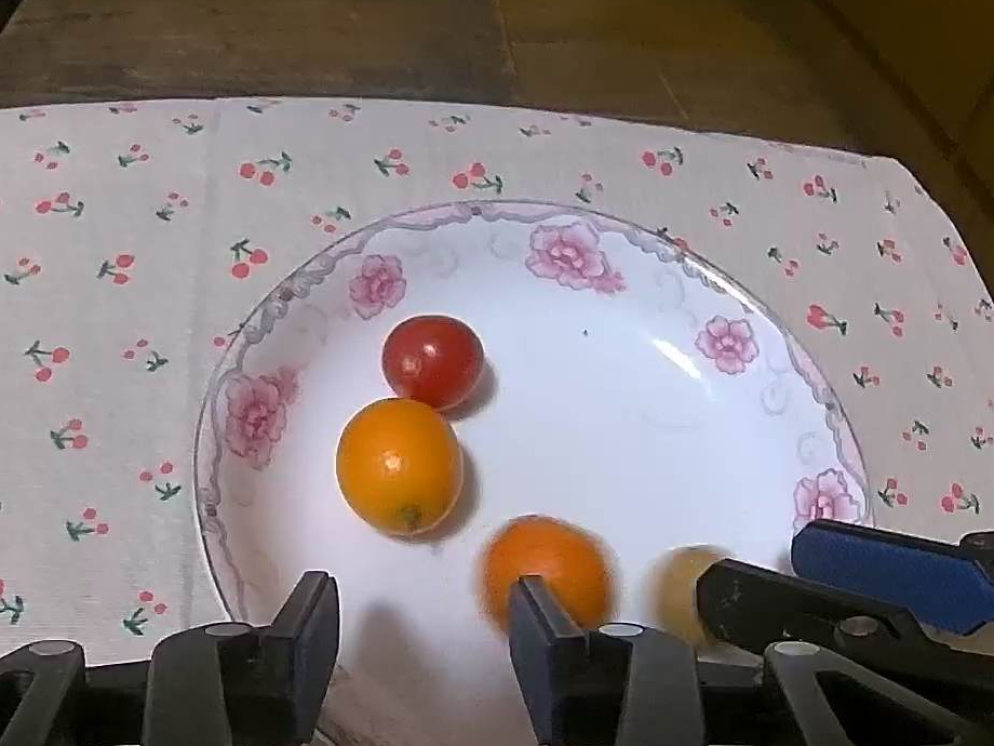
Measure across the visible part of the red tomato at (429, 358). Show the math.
Physical span ≈ 2.9 cm
Edges: (384, 341), (481, 378)
Span in the image = √((481 − 384)² + (378 − 341)²) = 104 px
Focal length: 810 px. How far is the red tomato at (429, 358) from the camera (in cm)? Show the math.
Depth = focal length × physical span / span in the image = 810 × 2.9 / 104 = 22.6 cm
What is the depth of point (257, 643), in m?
0.11
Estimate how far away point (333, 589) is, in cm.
14.4
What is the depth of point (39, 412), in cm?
23.1
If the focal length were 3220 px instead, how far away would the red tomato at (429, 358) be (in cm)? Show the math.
Depth = focal length × physical span / span in the image = 3220 × 2.9 / 104 = 89.8 cm
